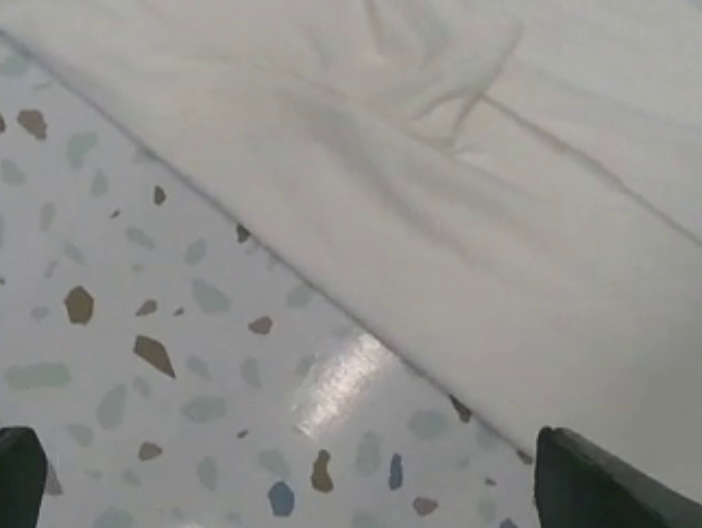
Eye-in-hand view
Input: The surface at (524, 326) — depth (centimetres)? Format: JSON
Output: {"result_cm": 40.5}
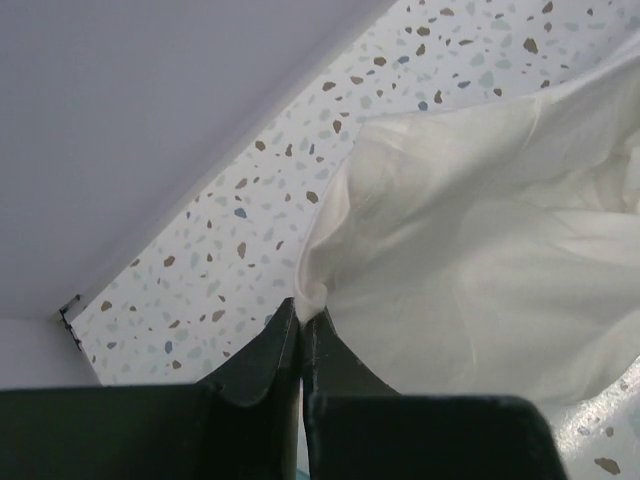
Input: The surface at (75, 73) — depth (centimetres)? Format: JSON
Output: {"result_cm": 38.0}
